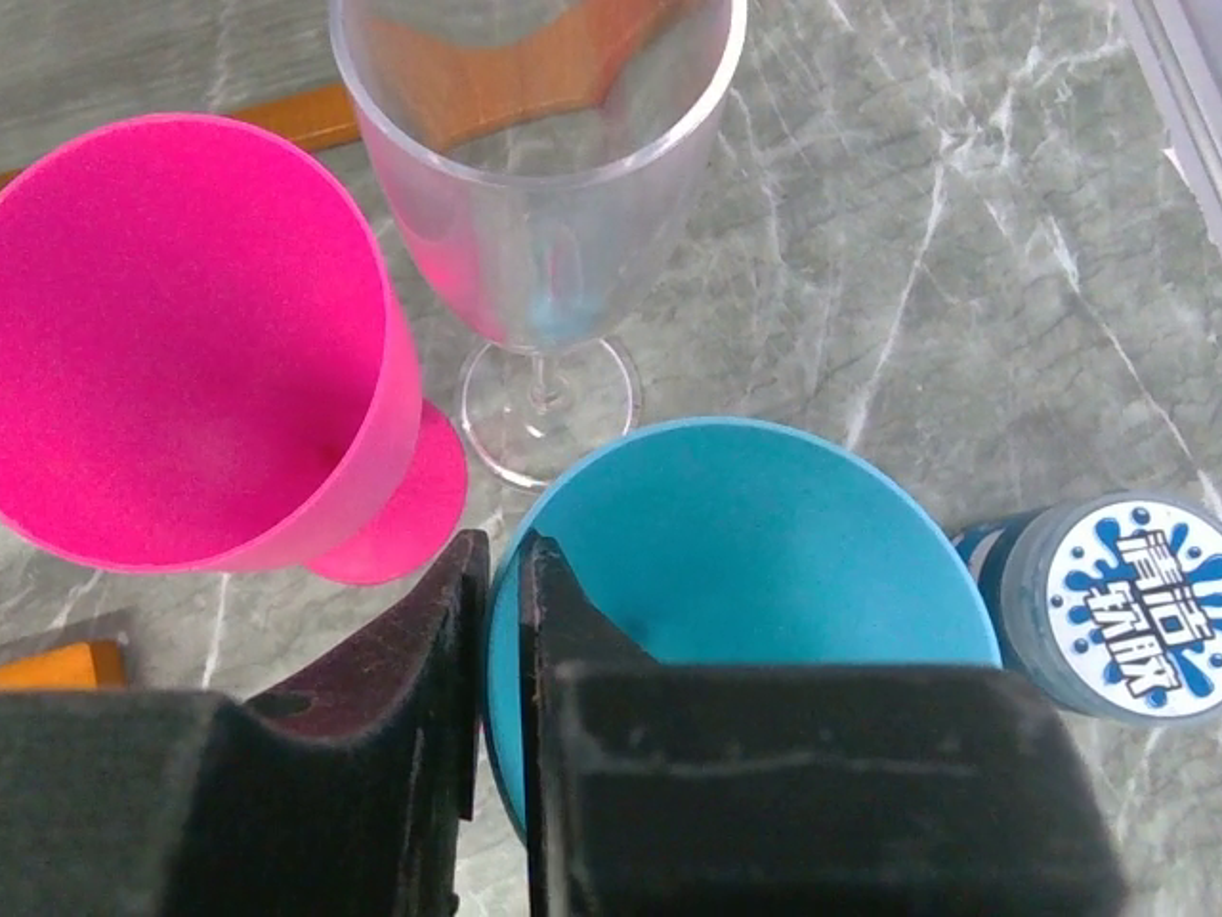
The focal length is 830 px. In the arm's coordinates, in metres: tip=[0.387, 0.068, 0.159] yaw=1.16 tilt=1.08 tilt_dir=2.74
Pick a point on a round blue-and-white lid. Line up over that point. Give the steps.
Round blue-and-white lid: at (1158, 591)
Going straight down, the gripper lands at: (536, 595)
Gap right in the image ≈ 0.172 m
Gap up in the image ≈ -0.002 m
Image right, in the arm's axes = (cos(yaw), sin(yaw)) = (cos(1.16), sin(1.16)) = (0.399, 0.917)
Image up, in the arm's axes = (-sin(yaw), cos(yaw)) = (-0.917, 0.399)
Move = gap right * image right + gap up * image up = 0.172 * (0.399, 0.917) + (-0.002) * (-0.917, 0.399) = (0.070, 0.157) m
New position = tip + move = (0.387, 0.068) + (0.070, 0.157) = (0.457, 0.225) m
Distance to move = sqrt(0.070^2 + 0.157^2) = 0.172 m
Lined up already (within 0.02 m)? 0.172 >= 0.02, so no
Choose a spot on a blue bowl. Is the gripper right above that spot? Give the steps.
Blue bowl: at (753, 549)
Going straight down, the gripper lands at: (536, 595)
Gap right in the image ≈ 0.048 m
Gap up in the image ≈ 0.003 m
Image right, in the arm's axes = (cos(yaw), sin(yaw)) = (cos(1.16), sin(1.16)) = (0.399, 0.917)
Image up, in the arm's axes = (-sin(yaw), cos(yaw)) = (-0.917, 0.399)
Move = gap right * image right + gap up * image up = 0.048 * (0.399, 0.917) + 0.003 * (-0.917, 0.399) = (0.016, 0.045) m
New position = tip + move = (0.387, 0.068) + (0.016, 0.045) = (0.403, 0.113) m
Distance to move = sqrt(0.016^2 + 0.045^2) = 0.048 m
Lined up (within 0.02 m)? 0.048 >= 0.02, so no
